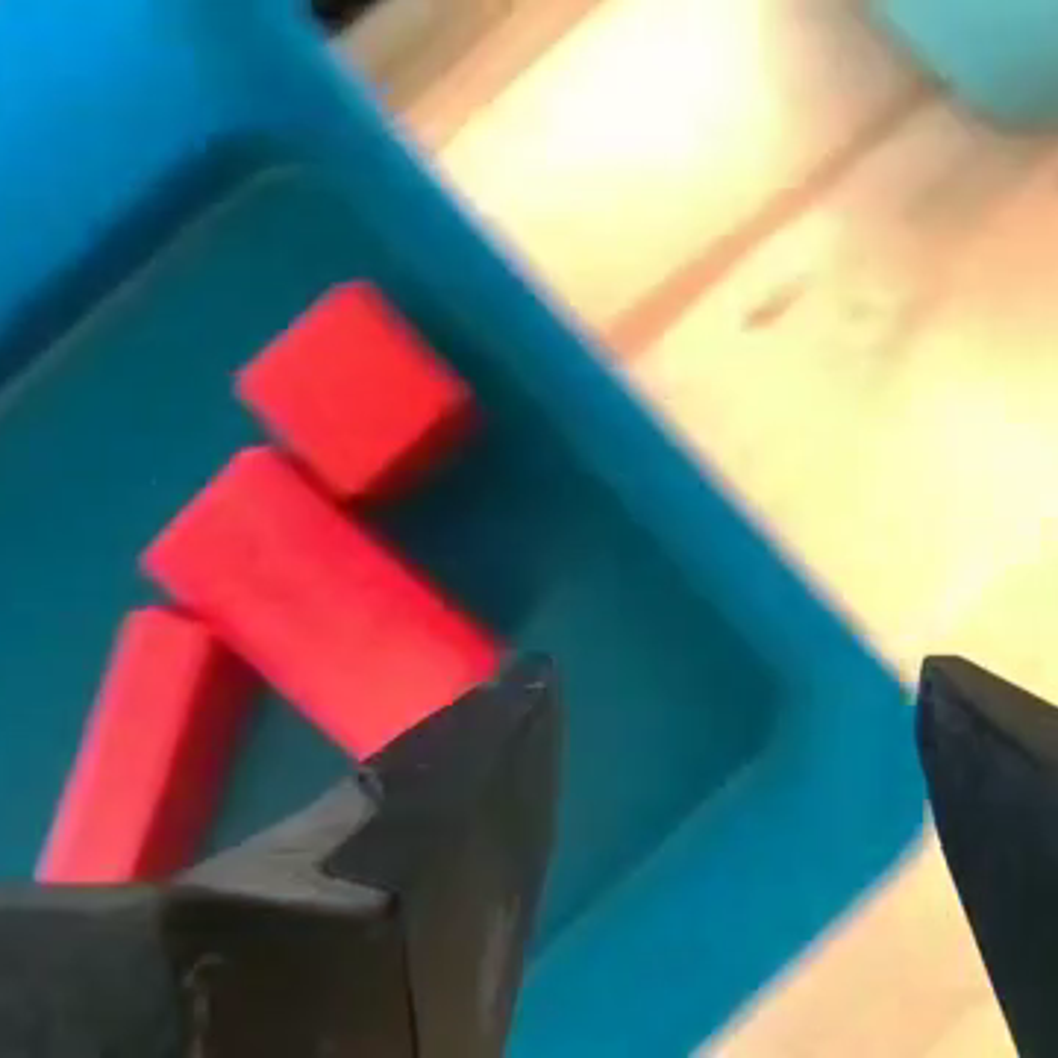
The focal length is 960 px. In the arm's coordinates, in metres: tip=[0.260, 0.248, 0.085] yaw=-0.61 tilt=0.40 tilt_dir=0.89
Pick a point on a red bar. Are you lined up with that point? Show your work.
Red bar: pixel (348, 386)
Where the gripper would land: (706, 650)
Gap right in the image: about -0.067 m
Gap up in the image: about 0.049 m
Image right, in the arm's axes = (cos(yaw), sin(yaw)) = (cos(-0.61), sin(-0.61)) = (0.820, -0.573)
Image up, in the arm's axes = (-sin(yaw), cos(yaw)) = (0.573, 0.820)
Move = gap right * image right + gap up * image up = -0.067 * (0.820, -0.573) + 0.049 * (0.573, 0.820) = (-0.027, 0.079) m
New position = tip + move = (0.260, 0.248) + (-0.027, 0.079) = (0.233, 0.327) m
Length of the move = sqrt((-0.027)^2 + 0.079^2) = 0.083 m
Lined up (within 0.02 m)? 0.083 >= 0.02, so no
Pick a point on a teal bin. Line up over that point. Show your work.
Teal bin: pixel (22, 268)
Where the gripper would land: (706, 650)
Gap right in the image: about -0.133 m
Gap up in the image: about 0.074 m
Image right, in the arm's axes = (cos(yaw), sin(yaw)) = (cos(-0.61), sin(-0.61)) = (0.820, -0.573)
Image up, in the arm's axes = (-sin(yaw), cos(yaw)) = (0.573, 0.820)
Move = gap right * image right + gap up * image up = -0.133 * (0.820, -0.573) + 0.074 * (0.573, 0.820) = (-0.067, 0.137) m
New position = tip + move = (0.260, 0.248) + (-0.067, 0.137) = (0.193, 0.385) m
Length of the move = sqrt((-0.067)^2 + 0.137^2) = 0.153 m
Already lined up (within 0.02 m)? 0.153 >= 0.02, so no
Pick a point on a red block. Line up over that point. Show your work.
Red block: pixel (263, 559)
Where the gripper would land: (706, 650)
Gap right in the image: about -0.081 m
Gap up in the image: about 0.018 m
Image right, in the arm's axes = (cos(yaw), sin(yaw)) = (cos(-0.61), sin(-0.61)) = (0.820, -0.573)
Image up, in the arm's axes = (-sin(yaw), cos(yaw)) = (0.573, 0.820)
Move = gap right * image right + gap up * image up = -0.081 * (0.820, -0.573) + 0.018 * (0.573, 0.820) = (-0.056, 0.061) m
New position = tip + move = (0.260, 0.248) + (-0.056, 0.061) = (0.204, 0.309) m
Length of the move = sqrt((-0.056)^2 + 0.061^2) = 0.083 m
Already lined up (within 0.02 m)? 0.083 >= 0.02, so no
